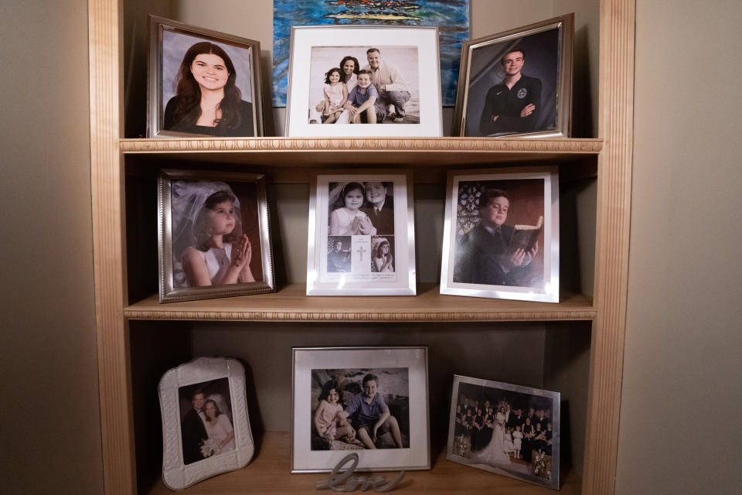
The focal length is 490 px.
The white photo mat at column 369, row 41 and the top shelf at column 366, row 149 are 31.9 cm apart.
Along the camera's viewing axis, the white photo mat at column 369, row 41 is 116.2 cm out.
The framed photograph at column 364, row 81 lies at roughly 115.1 cm from the camera.
